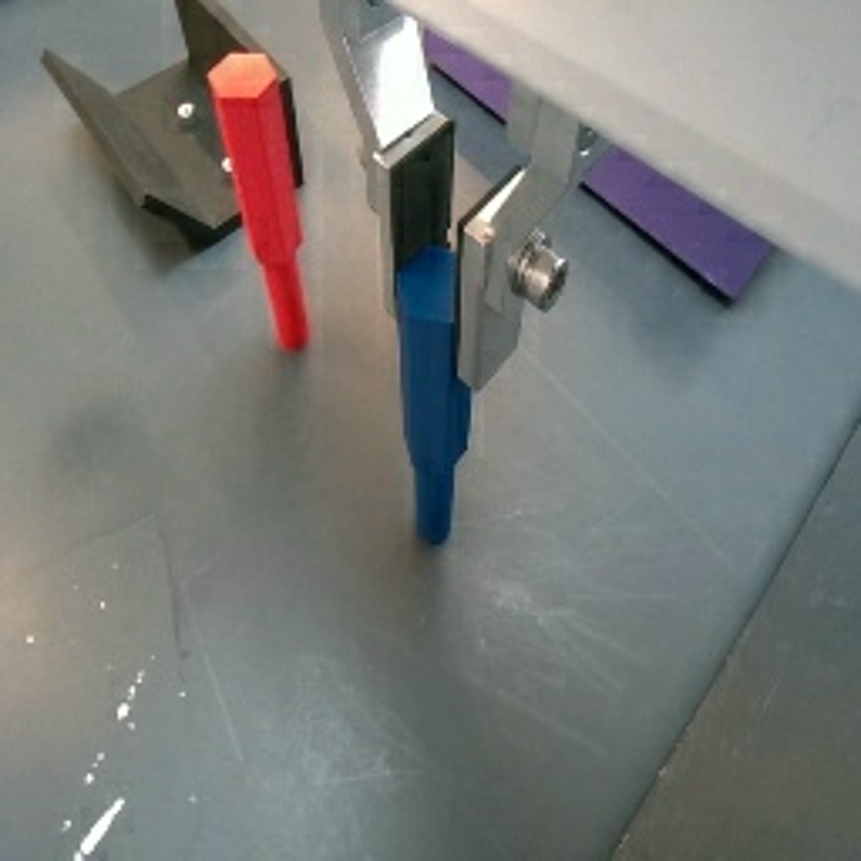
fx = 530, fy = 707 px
- open gripper how much for the red peg near x=247, y=95? Answer in a sentence.
- To fit around the red peg near x=247, y=95, the fingers should spread 2.0cm.
- I want the one farther from the camera, the red peg near x=247, y=95 or the purple slab near x=697, y=233. Answer in a sentence.
- Between the red peg near x=247, y=95 and the purple slab near x=697, y=233, the greater distance from the camera belongs to the purple slab.
